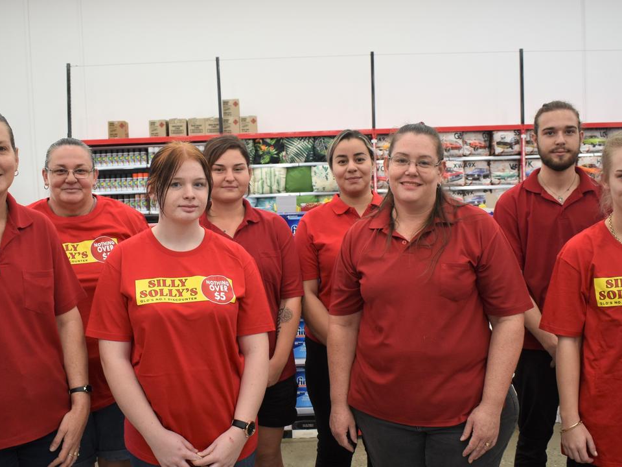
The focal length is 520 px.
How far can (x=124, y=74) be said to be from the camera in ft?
25.0

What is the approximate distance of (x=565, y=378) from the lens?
1.74m

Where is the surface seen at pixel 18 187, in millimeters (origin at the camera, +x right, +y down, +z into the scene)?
(-4382, -684, 7623)

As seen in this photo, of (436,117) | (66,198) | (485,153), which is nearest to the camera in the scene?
(66,198)

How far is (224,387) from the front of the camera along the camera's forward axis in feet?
4.88

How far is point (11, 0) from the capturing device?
299 inches

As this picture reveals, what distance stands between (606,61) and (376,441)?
8085mm

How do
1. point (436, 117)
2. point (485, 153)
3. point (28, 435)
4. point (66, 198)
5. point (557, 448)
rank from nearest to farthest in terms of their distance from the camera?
point (28, 435) → point (66, 198) → point (557, 448) → point (485, 153) → point (436, 117)

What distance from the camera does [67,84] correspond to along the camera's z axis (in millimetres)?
6822

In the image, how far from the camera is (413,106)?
25.4 ft

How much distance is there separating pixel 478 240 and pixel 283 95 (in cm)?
646

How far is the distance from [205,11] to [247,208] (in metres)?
6.45

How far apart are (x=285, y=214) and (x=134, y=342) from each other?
2.05 metres

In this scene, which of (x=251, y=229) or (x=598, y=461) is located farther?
(x=251, y=229)

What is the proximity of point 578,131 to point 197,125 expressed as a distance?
493 cm

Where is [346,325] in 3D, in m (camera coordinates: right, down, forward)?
(0.12, 0.32, 1.80)

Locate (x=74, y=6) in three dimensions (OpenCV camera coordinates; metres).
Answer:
(-3.49, -3.34, 7.56)

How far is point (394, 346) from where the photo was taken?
5.23ft

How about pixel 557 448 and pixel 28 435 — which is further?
pixel 557 448

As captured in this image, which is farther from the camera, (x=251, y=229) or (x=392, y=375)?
(x=251, y=229)

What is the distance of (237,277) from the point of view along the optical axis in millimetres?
1563

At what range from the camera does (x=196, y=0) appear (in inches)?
299

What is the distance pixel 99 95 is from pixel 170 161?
694 cm
